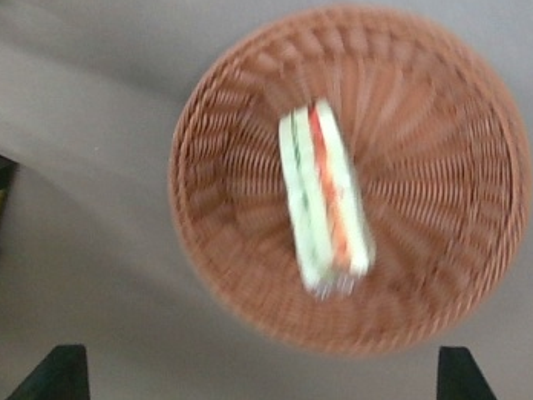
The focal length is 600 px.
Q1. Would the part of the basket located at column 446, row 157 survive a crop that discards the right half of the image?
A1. no

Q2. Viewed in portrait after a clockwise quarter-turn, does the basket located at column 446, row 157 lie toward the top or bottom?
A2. bottom

